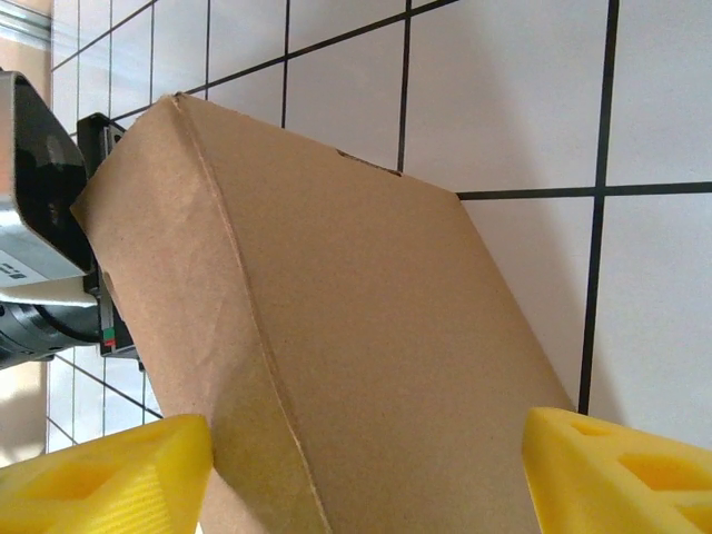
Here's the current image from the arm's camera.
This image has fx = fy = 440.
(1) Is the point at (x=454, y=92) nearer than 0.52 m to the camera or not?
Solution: yes
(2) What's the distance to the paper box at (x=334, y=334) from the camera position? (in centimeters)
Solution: 9.7
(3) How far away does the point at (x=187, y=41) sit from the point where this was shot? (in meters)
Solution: 0.383
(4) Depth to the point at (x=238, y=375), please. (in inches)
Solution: 3.4
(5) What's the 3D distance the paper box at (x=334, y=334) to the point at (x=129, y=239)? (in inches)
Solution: 2.2
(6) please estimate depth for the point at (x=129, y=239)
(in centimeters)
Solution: 10.6
